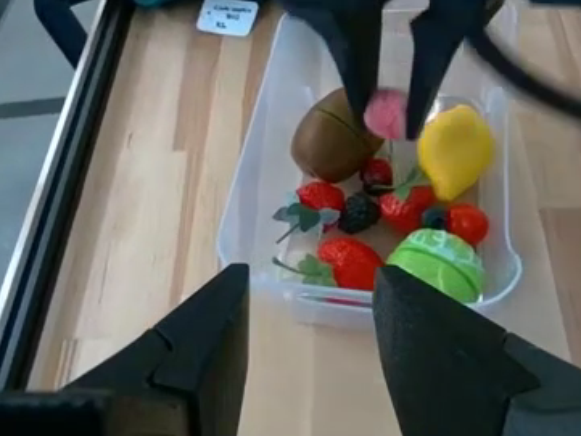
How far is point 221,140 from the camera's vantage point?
0.390 metres

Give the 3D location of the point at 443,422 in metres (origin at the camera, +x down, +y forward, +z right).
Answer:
(0.030, 0.077, 0.022)

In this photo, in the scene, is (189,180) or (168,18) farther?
(168,18)

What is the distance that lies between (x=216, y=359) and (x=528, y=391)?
3.8 cm

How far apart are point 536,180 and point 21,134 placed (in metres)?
1.795

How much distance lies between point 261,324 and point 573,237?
187 mm

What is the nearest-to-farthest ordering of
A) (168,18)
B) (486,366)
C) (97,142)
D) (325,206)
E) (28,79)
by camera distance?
(486,366), (325,206), (97,142), (168,18), (28,79)

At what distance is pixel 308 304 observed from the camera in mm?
314

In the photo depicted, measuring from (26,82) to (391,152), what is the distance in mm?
1897

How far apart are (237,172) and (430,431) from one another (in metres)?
0.306

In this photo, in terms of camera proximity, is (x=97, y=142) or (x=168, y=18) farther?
(x=168, y=18)

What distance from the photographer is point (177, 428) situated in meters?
0.048

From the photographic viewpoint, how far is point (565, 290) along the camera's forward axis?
0.946 ft

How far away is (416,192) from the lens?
30.0 cm

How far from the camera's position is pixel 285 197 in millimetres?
351

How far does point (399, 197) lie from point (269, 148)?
0.367 feet

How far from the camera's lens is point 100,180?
39.5 centimetres

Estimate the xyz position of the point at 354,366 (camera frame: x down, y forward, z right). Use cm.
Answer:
(8.2, 29.3, 3.5)

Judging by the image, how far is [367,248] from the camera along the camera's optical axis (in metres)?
0.298

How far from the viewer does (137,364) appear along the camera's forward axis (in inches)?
2.57

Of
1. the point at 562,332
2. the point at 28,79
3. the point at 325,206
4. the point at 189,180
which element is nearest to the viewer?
the point at 562,332

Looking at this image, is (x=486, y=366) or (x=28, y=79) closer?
(x=486, y=366)

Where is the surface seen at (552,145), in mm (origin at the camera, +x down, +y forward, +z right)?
(-46, 332, 165)
